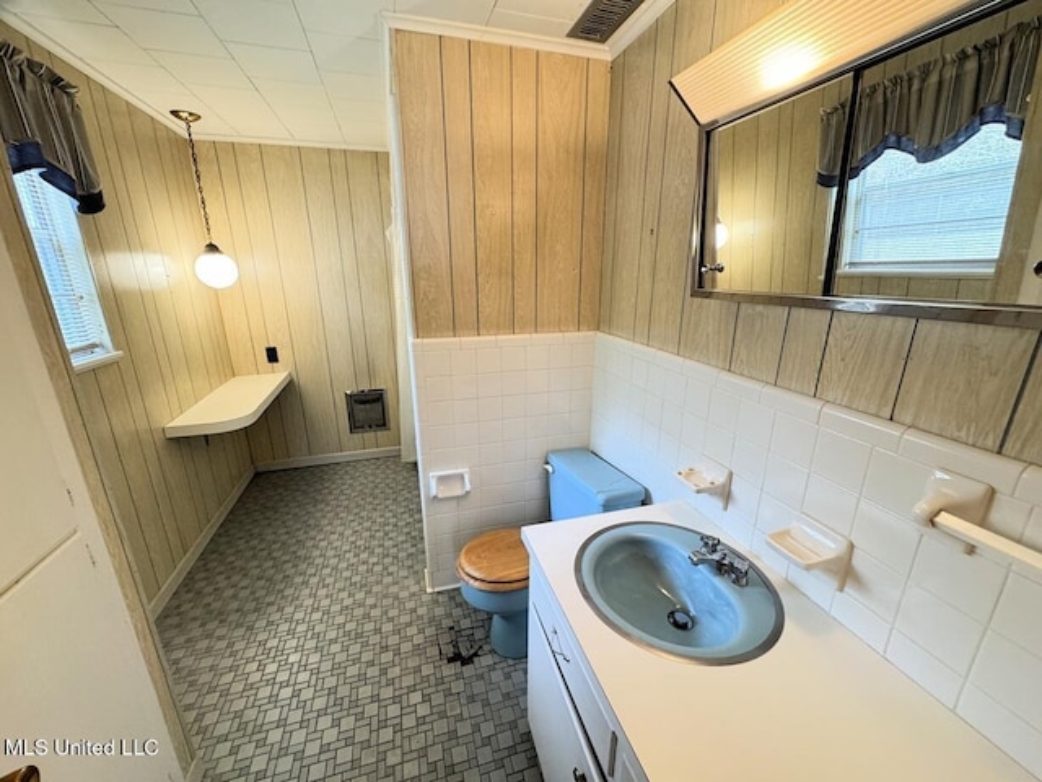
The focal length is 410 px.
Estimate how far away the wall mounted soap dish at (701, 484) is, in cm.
119.0
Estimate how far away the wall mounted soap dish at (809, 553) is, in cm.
89.7
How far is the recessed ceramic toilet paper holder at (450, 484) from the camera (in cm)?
188.4
